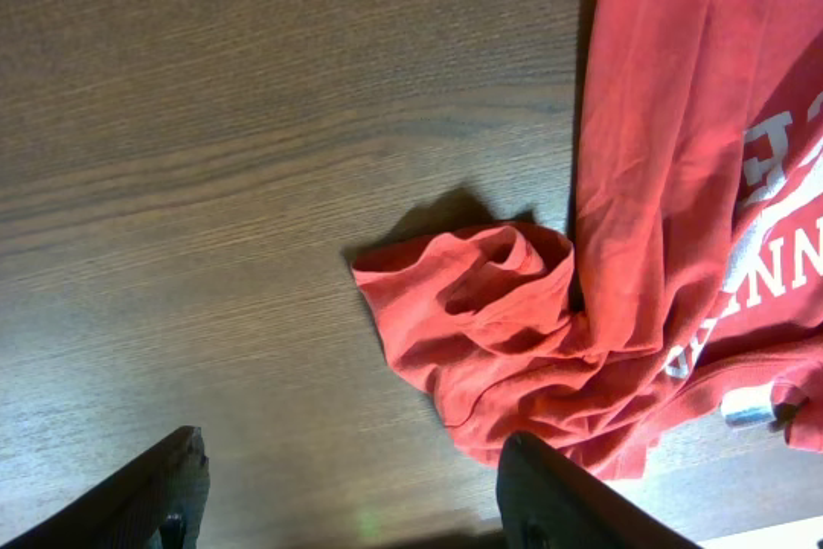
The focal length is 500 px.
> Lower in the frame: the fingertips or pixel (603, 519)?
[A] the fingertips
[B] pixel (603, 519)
B
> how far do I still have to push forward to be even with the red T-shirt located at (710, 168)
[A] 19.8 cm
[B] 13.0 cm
A
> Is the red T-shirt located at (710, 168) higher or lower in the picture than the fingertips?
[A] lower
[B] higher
B
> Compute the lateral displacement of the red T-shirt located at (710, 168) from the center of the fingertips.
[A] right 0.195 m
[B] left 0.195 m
A
